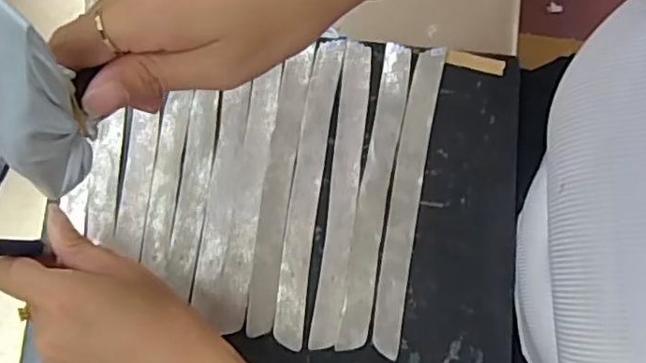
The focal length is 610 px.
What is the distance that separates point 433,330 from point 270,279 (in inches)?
4.24

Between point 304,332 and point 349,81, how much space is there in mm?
167

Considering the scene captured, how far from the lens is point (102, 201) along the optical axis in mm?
383

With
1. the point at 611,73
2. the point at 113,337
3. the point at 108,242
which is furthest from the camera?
the point at 108,242

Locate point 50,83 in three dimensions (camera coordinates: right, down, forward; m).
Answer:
(-0.097, -0.035, 0.210)

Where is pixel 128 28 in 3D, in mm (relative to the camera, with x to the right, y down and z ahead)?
(-74, -58, 226)

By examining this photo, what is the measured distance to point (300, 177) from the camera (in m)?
0.40

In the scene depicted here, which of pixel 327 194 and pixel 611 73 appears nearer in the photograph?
pixel 611 73

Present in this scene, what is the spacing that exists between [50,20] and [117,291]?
0.765ft

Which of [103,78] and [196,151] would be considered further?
[196,151]

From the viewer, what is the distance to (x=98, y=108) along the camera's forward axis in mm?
239

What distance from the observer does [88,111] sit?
0.778 feet

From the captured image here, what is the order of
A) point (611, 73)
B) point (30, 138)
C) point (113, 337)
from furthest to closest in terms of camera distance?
point (113, 337) > point (611, 73) > point (30, 138)

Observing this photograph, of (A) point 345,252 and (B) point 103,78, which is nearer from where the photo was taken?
(B) point 103,78

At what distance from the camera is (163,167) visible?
391mm

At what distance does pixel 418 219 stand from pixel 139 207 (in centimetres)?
18.1

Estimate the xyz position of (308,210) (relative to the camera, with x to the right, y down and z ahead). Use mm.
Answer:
(-10, 19, 395)

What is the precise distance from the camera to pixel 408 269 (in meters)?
0.40

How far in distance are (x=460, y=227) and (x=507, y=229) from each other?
0.104 feet

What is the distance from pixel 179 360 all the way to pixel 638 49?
24.5cm

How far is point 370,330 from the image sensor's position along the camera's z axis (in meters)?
0.38

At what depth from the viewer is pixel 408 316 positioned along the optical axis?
0.39 meters

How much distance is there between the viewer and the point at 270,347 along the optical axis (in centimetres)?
37.7
